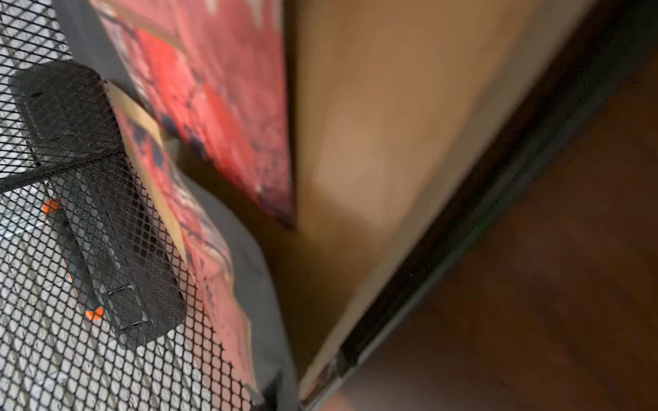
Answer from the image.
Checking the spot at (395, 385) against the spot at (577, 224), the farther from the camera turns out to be the spot at (395, 385).
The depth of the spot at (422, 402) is 7 cm.
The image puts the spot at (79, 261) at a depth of 28 cm.
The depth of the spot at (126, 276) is 28 cm.
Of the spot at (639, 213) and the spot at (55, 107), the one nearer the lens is the spot at (639, 213).
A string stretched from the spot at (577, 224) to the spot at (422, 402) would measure 4 cm.
